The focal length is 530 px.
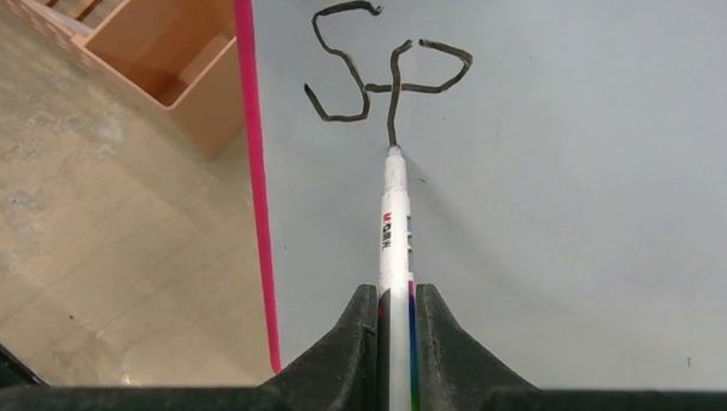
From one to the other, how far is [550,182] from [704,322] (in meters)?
0.130

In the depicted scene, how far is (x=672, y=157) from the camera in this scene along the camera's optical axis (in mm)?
193

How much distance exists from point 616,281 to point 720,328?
0.237 feet

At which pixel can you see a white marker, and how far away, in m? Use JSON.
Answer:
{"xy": [396, 227], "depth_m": 0.163}

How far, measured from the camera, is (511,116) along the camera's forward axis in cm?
19.0

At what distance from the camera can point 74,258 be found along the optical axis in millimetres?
365

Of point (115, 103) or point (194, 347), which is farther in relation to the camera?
point (115, 103)

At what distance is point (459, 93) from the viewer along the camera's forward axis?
18.7cm

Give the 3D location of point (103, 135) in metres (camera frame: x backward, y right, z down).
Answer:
(-0.386, -0.182, -0.048)

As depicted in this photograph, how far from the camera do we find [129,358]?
1.147 feet

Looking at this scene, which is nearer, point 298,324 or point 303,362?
point 303,362

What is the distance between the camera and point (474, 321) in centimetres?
26.7

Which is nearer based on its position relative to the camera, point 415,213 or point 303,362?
point 303,362

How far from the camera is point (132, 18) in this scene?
0.323 m

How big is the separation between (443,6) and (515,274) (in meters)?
0.130

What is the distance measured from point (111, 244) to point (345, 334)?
1.029 feet

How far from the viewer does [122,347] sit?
35.1 cm

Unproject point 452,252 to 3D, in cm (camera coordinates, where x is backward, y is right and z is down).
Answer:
(-23.7, 4.1, 2.2)
